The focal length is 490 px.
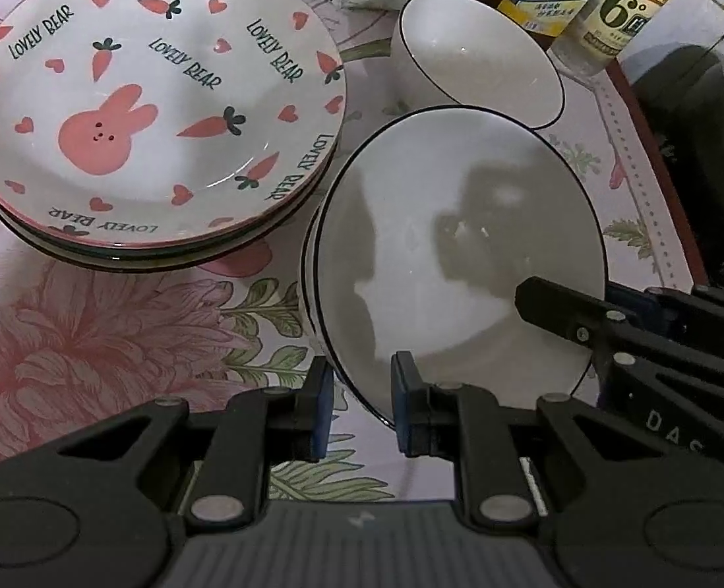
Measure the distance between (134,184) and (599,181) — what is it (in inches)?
13.17

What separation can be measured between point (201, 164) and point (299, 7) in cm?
11.2

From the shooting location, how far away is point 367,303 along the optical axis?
18.7cm

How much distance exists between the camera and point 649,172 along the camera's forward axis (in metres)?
0.393

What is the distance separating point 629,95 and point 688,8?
0.140 meters

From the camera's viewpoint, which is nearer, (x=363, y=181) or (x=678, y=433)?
(x=678, y=433)

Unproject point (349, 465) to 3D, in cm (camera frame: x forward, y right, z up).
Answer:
(23.2, -0.6, -8.4)

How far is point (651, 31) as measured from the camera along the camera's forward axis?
0.424 metres

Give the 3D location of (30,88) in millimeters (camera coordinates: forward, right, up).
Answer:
(202, -176, 105)

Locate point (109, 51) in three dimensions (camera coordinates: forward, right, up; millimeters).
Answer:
(227, -142, 133)

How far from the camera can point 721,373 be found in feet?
0.394

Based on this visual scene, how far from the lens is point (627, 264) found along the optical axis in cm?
33.9

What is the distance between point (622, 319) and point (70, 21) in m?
0.311

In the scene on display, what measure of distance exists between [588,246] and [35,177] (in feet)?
0.803

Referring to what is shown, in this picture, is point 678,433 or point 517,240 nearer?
point 678,433

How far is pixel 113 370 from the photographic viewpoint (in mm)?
206

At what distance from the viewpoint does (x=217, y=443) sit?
0.262 feet

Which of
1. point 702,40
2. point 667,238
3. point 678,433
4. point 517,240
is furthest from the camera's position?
point 702,40

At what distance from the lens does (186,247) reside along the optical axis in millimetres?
193

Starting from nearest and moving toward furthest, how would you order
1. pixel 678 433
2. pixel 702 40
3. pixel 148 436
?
pixel 148 436 → pixel 678 433 → pixel 702 40

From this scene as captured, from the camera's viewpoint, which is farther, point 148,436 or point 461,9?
point 461,9

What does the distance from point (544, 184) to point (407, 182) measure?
56mm

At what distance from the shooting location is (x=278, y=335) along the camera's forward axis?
0.237 m
